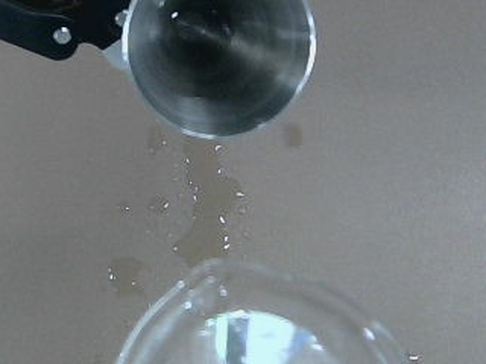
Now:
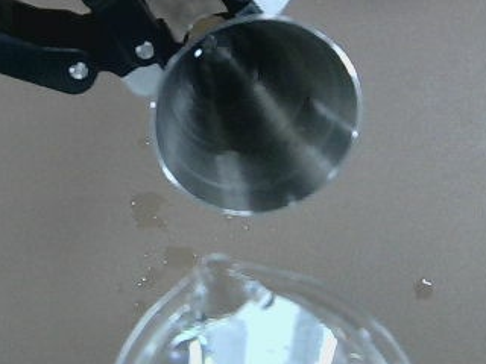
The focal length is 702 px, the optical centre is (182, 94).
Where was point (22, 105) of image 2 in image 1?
[4, 167]
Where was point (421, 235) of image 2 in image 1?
[404, 305]
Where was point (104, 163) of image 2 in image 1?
[83, 226]
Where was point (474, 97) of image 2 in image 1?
[447, 162]
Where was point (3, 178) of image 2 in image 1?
out of view
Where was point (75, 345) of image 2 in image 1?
out of view
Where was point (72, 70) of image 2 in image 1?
moved
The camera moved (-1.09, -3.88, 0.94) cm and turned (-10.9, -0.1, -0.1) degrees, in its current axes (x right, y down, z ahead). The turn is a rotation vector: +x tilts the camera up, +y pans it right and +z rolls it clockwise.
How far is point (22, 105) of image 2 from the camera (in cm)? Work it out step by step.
Same point in image 1: (4, 167)
Lens distortion: small
With the camera's turn undone = (4, 167) rotated by (10.9, 0.1, 0.1) degrees = (6, 33)
Shift in y = 33 - 105 = -72 px
Pixels from centre = 33 - 94 = -61 px
Depth = (focal length * move down - pixels from centre * move ahead) / shift = (702 * (-3.88) - (-61) * 0.94) / (-72) = (-2723.76 - (-57.34)) / (-72) = -2666.42 / (-72) = 37.0 cm
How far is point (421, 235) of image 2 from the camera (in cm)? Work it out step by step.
Same point in image 1: (404, 305)
Lens distortion: small
With the camera's turn undone = (404, 305) rotated by (10.9, 0.1, 0.1) degrees = (397, 166)
Shift in y = 166 - 235 = -69 px
Pixels from centre = 166 - 94 = 72 px
Depth = (focal length * move down - pixels from centre * move ahead) / shift = (702 * (-3.88) - 72 * 0.94) / (-69) = (-2723.76 - 67.68) / (-69) = -2791.44 / (-69) = 40.5 cm
